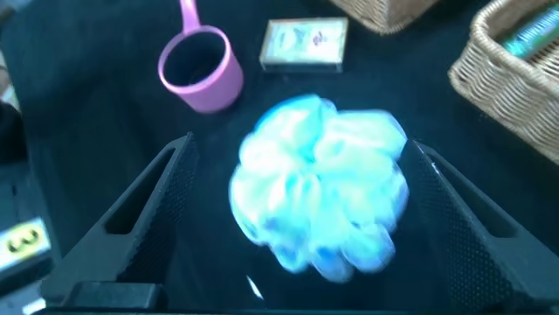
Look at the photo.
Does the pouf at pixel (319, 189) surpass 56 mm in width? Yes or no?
yes
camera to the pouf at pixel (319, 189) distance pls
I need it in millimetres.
about 183 mm
